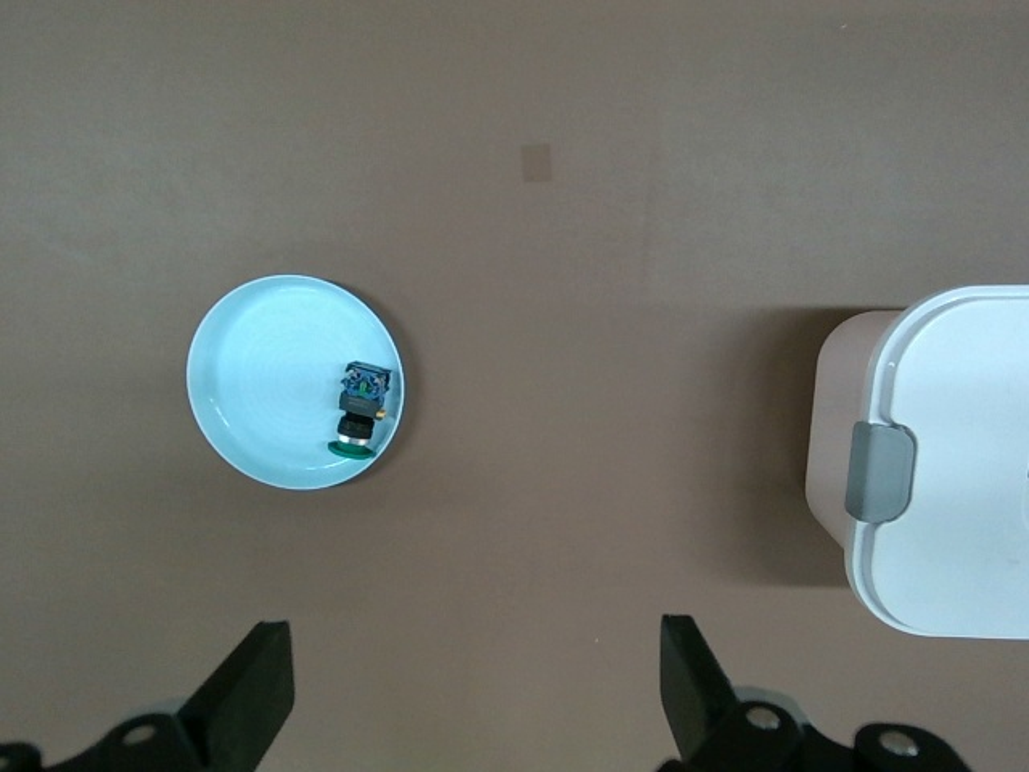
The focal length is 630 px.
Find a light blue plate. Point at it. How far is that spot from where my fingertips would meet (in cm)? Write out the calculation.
Where the fingertips would meet: at (480, 629), depth ≈ 16.4 cm
Light blue plate: at (274, 346), depth ≈ 53.6 cm
Forward = object depth - fingertip depth = 53.6 - 16.4 = 37.2 cm
Right of the fingertips ≈ -20.1 cm
Down from the fingertips ≈ -10.3 cm
Total distance = sqrt(forward^2 + right^2 + down^2) = sqrt(37.2^2 + (-20.1)^2 + (-10.3)^2) = 43.5 cm
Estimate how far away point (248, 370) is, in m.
0.539
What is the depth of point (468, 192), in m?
0.515
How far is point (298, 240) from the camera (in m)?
0.523
